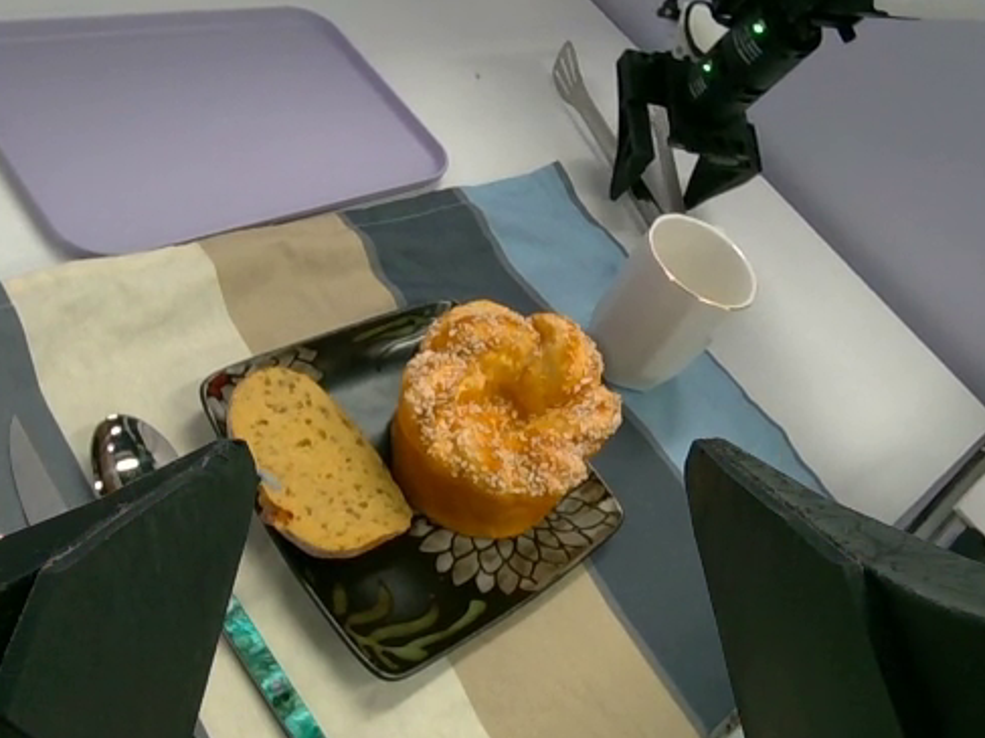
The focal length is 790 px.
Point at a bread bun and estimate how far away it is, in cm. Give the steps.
Pixel: (502, 413)
Endpoints: (433, 523), (562, 317)
Apparent size = sqrt((562 - 433)**2 + (523 - 317)**2) = 243 px
Actual size ~ 13.3 cm
Distance = focal length * actual size / apparent size = 790 * 13.3 / 243 = 43.2 cm
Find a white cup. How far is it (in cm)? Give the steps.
Pixel: (672, 300)
Endpoints: (624, 263), (706, 346)
Apparent size = sqrt((706 - 624)**2 + (346 - 263)**2) = 117 px
Actual size ~ 7.8 cm
Distance = focal length * actual size / apparent size = 790 * 7.8 / 117 = 52.7 cm
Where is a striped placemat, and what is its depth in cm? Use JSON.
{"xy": [543, 690], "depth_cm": 41.1}
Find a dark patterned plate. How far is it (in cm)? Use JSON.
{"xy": [429, 609], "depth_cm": 40.6}
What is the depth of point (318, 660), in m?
0.38
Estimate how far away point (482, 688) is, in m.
0.40
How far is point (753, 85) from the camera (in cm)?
60.6
